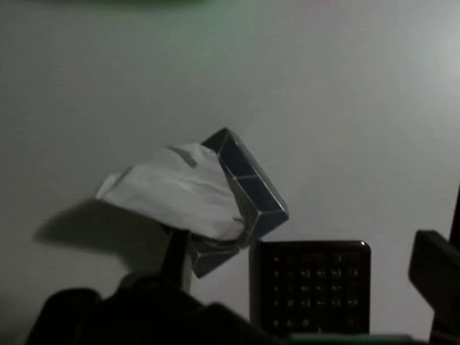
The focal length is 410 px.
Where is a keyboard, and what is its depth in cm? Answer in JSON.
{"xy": [314, 289], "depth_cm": 51.6}
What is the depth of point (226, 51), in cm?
52.0
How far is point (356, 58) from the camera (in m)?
0.501
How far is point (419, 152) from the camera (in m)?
0.504
